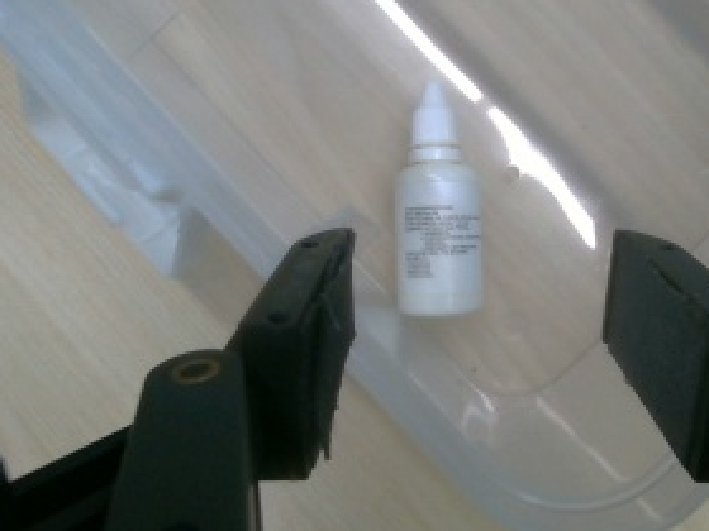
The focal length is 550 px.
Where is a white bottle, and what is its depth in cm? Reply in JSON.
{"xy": [439, 226], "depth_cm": 18.8}
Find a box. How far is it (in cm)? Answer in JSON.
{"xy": [690, 109], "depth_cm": 22.3}
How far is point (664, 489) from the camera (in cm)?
21.1
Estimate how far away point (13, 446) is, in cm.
21.8
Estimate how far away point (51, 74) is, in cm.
12.2
